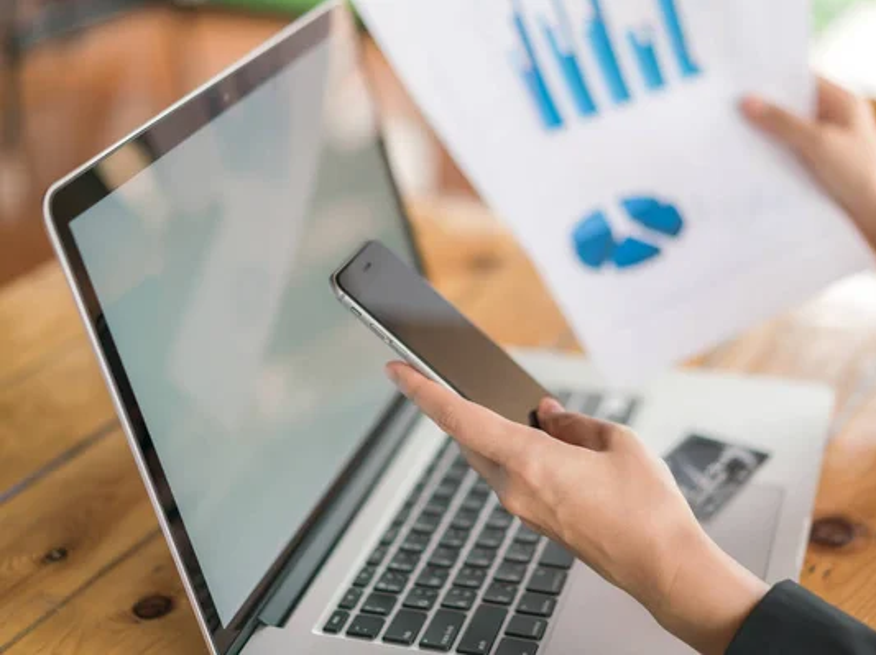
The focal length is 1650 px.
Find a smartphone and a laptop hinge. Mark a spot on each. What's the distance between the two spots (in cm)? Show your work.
Smartphone: pixel (434, 334), depth: about 77.7 cm
Laptop hinge: pixel (334, 522), depth: about 83.5 cm
Gap in the image plane: about 10.9 cm
Depth gap = 83.5 - 77.7 = 5.8 cm
Straight-line distance = sqrt(gap in the image plane^2 + depth gap^2) = sqrt(10.9^2 + 5.8^2) = 12.3 cm
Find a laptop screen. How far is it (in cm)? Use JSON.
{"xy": [252, 306], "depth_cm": 80.3}
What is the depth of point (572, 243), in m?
0.922
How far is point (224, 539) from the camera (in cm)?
75.9
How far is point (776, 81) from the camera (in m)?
0.965
